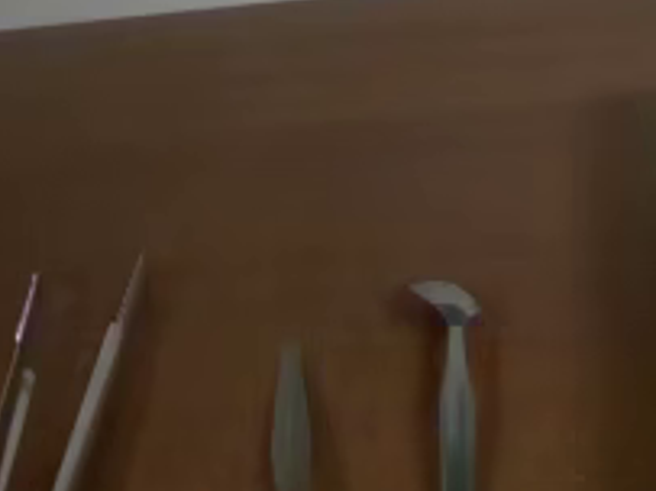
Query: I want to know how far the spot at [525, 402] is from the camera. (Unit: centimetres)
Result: I'd estimate 32.8 cm.
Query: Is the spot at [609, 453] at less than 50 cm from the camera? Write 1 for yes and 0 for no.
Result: 1
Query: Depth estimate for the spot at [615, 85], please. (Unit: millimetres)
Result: About 474 mm from the camera.
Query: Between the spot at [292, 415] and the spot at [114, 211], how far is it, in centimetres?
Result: They're about 17.0 cm apart.
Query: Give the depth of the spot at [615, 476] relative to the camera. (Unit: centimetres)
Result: Close to 29.5 cm.
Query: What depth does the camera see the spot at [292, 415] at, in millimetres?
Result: The camera is 350 mm from the spot at [292, 415].
